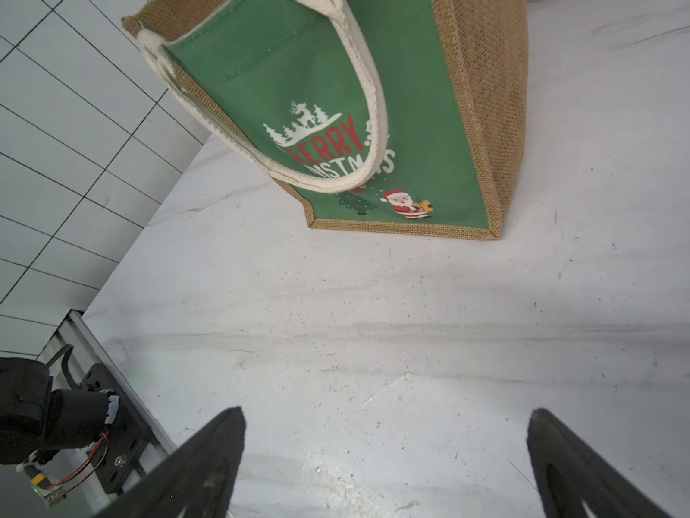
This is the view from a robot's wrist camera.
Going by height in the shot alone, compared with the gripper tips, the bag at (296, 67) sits higher.
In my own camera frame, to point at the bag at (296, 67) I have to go up.
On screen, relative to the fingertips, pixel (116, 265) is higher.
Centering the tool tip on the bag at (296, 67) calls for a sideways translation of 6.1 cm left.
